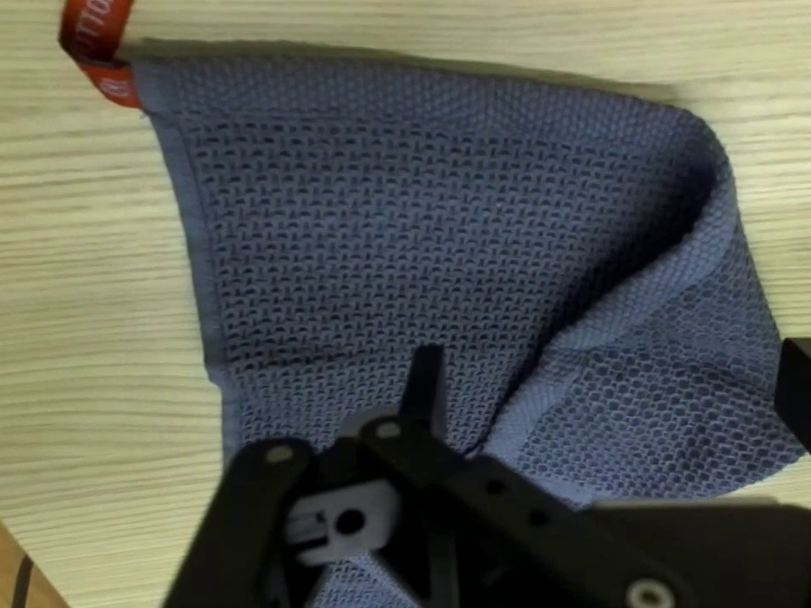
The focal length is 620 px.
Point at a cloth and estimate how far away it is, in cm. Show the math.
Location: (488, 216)
Opposite edges: (188, 249), (770, 317)
Apparent size = √((770 - 188)² + (317 - 249)²) = 586 px
Real size ≈ 20.8 cm
Distance = focal length × real size / apparent size = 620 × 20.8 / 586 = 22.0 cm
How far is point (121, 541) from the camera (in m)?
0.289
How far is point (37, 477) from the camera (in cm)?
25.9
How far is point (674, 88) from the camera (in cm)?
19.4
